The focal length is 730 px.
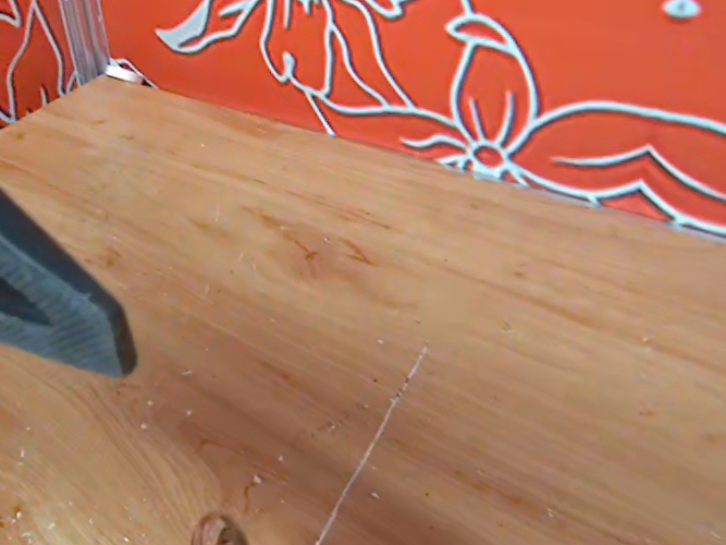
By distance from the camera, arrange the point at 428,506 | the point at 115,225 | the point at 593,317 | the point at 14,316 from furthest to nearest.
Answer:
1. the point at 115,225
2. the point at 593,317
3. the point at 428,506
4. the point at 14,316

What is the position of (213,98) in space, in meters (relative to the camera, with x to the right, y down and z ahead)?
(-0.174, -0.187, 0.815)

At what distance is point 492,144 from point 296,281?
22.6cm

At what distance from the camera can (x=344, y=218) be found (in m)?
0.60

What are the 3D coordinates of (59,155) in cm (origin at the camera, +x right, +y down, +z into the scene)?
(-31.2, -11.3, 69.8)

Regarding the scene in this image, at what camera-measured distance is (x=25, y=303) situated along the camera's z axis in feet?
0.40

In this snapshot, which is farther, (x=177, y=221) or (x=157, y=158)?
(x=157, y=158)

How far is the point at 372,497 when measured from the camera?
397mm

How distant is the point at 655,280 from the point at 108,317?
487 millimetres

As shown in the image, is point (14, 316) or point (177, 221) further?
point (177, 221)

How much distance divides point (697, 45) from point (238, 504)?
414 mm

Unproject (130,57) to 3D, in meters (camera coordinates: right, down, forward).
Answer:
(-0.287, -0.248, 0.850)

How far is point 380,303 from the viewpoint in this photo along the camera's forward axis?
1.704 feet

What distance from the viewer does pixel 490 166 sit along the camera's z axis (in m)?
0.67

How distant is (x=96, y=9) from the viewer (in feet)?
2.76

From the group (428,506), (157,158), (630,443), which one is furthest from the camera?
(157,158)

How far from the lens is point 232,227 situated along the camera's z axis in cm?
59.5

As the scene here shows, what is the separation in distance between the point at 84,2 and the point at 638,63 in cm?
61.0

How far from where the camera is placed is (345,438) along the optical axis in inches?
16.82

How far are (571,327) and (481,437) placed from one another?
0.11m

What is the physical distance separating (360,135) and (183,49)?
0.24 m

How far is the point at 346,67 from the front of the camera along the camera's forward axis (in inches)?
27.53
